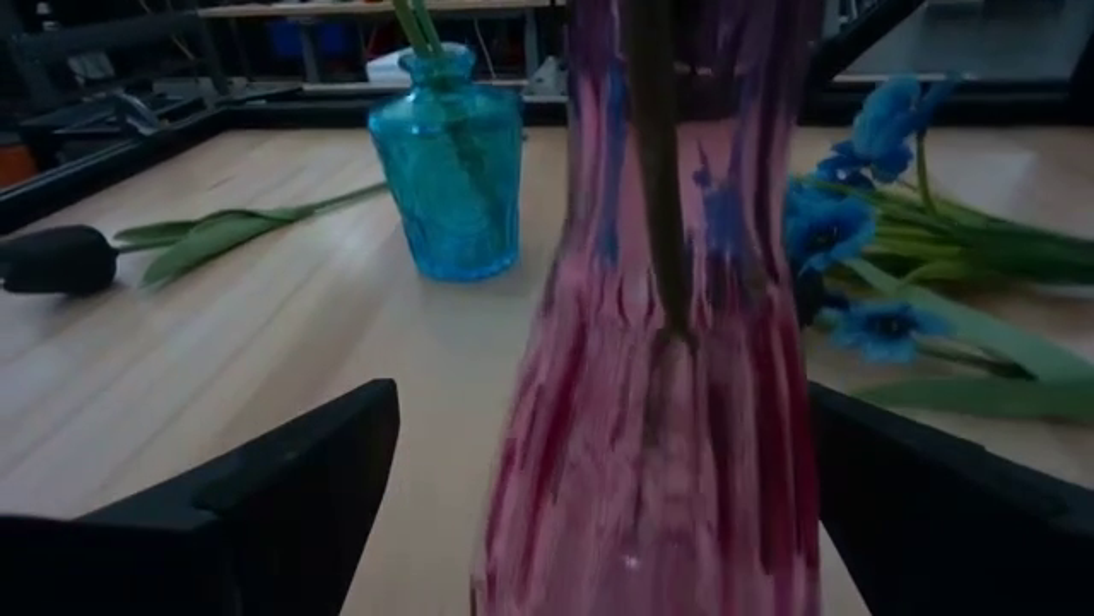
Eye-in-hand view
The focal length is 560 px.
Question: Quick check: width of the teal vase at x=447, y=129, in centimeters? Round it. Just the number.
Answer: 6

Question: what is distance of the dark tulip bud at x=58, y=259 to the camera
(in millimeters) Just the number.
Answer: 261

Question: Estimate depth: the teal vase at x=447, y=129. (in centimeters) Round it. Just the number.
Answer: 23

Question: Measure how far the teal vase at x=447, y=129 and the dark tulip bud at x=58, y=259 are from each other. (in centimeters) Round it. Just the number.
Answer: 20

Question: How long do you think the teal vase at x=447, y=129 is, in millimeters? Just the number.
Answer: 102

